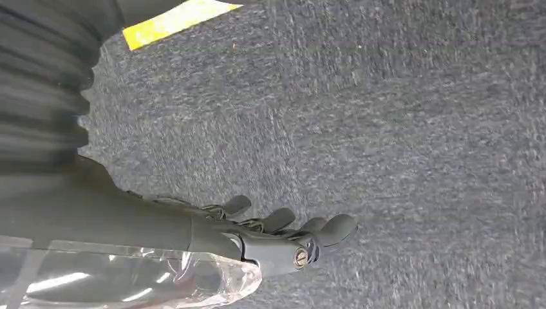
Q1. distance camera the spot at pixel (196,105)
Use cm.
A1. 83.1 cm.

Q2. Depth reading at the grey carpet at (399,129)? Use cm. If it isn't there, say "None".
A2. 67.3 cm.

